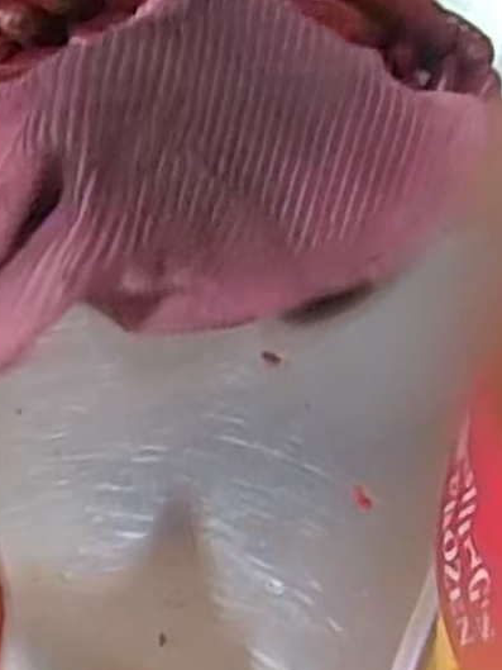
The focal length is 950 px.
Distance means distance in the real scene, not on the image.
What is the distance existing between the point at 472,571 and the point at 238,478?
1.023 feet

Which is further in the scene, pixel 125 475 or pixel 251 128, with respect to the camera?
pixel 125 475

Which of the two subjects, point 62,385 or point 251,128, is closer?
point 251,128

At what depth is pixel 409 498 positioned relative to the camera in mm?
753

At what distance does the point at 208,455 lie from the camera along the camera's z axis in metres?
0.782

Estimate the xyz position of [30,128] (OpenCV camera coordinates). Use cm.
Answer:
(-10.4, -9.7, 44.9)

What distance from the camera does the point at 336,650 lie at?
0.718 m

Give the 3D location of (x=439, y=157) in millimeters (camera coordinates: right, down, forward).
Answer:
(97, -91, 484)

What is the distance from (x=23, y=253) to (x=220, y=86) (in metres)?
0.130

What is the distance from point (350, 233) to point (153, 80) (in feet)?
0.416

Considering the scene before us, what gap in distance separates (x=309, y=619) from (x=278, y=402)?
0.174 metres

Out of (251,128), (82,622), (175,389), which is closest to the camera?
(251,128)

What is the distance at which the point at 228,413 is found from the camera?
31.31 inches

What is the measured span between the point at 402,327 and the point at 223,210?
372mm

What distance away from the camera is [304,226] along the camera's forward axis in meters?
0.487

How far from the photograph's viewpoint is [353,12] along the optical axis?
839 millimetres

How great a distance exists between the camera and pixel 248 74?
46.9 centimetres

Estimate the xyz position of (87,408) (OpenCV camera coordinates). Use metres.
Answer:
(-0.137, 0.061, 0.810)

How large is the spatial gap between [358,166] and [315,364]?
0.341 meters

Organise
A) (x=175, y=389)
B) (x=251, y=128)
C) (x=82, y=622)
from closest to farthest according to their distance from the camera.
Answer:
(x=251, y=128), (x=82, y=622), (x=175, y=389)

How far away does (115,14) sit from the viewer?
2.870 ft

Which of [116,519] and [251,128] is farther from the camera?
[116,519]

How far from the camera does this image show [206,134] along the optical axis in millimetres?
468
